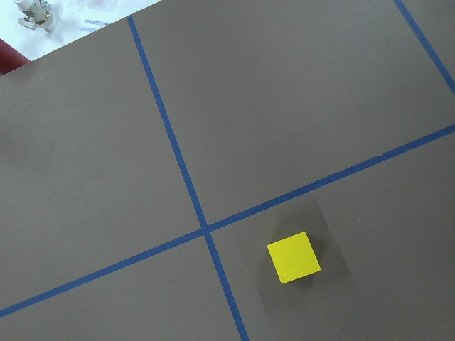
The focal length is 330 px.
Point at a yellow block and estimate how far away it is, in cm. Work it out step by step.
Location: (293, 255)
Endpoints: (286, 238), (301, 277)
Size in pixels = sqrt((301 - 286)^2 + (277 - 238)^2) = 42 px
True size: about 4.8 cm
Distance = focal length * true size / size in pixels = 330 * 4.8 / 42 = 37.7 cm
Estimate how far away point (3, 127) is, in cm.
57.4
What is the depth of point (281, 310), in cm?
43.8
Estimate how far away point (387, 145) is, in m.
0.461
